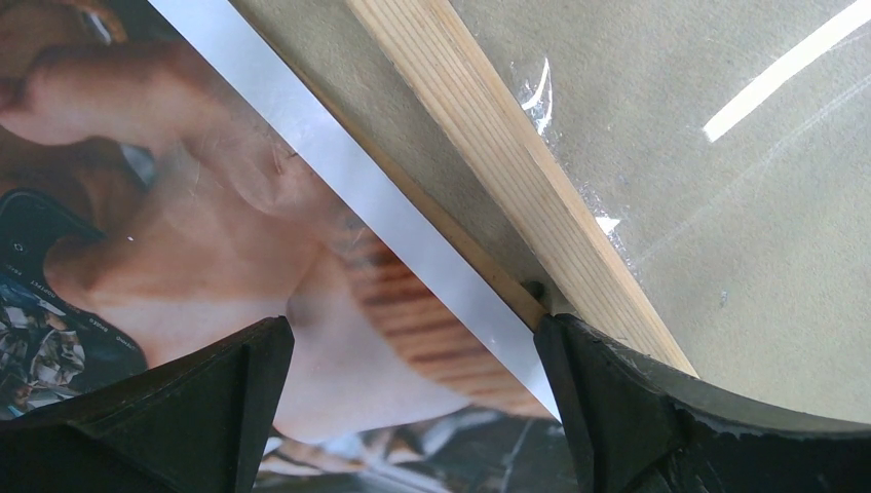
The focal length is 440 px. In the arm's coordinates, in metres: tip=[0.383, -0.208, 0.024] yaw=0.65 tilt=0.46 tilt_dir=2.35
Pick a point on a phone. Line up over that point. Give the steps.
Phone: pixel (68, 354)
Going straight down, the gripper lands at: (420, 319)
Error right in the picture ≈ -0.132 m
Error up in the picture ≈ -0.019 m
Picture right, in the arm's axes = (cos(yaw), sin(yaw)) = (cos(0.65), sin(0.65)) = (0.796, 0.605)
Picture up, in the arm's axes = (-sin(yaw), cos(yaw)) = (-0.605, 0.796)
Move = error right × picture right + error up × picture up = -0.132 × (0.796, 0.605) + (-0.019) × (-0.605, 0.796) = (-0.094, -0.095) m
New position = tip + move = (0.383, -0.208) + (-0.094, -0.095) = (0.289, -0.303) m
Length of the move = √((-0.094)² + (-0.095)²) = 0.134 m
Lined up before moving (within 0.02 m)? 0.134 ≥ 0.02, so no
